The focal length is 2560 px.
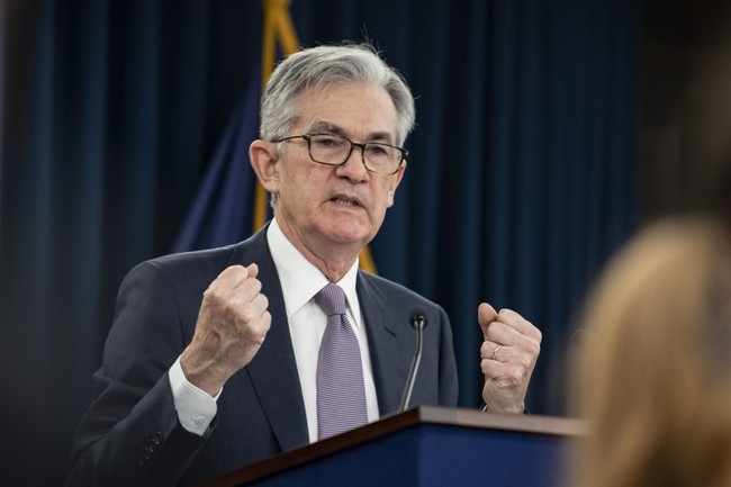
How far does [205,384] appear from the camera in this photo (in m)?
5.23

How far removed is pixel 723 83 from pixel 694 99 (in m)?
0.18

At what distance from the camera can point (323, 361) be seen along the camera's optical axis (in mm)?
6180

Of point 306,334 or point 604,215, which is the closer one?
point 306,334

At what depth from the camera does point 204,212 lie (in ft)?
29.5

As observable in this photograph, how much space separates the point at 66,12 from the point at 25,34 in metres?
0.26

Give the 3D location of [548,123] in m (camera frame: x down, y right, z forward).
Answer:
(-0.52, 0.79, 10.99)

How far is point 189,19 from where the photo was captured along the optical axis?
30.7ft

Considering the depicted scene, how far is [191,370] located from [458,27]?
565 cm

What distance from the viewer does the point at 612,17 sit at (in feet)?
37.3

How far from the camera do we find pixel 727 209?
2.20 m

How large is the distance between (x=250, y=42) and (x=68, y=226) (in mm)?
1228

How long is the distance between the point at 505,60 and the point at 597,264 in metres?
0.99

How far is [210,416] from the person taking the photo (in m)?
5.25

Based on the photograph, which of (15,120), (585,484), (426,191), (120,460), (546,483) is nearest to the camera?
(585,484)

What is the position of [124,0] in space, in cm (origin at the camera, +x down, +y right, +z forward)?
(-87, -87, 920)

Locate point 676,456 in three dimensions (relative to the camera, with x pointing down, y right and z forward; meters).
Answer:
(0.15, 0.22, 1.82)

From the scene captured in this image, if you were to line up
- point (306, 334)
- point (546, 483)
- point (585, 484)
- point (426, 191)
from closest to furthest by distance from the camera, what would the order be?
1. point (585, 484)
2. point (546, 483)
3. point (306, 334)
4. point (426, 191)

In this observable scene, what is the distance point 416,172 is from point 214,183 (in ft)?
4.85

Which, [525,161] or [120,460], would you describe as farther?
[525,161]

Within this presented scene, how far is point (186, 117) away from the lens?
9258mm

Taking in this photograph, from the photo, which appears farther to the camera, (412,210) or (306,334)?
(412,210)

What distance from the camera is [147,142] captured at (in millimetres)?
9000
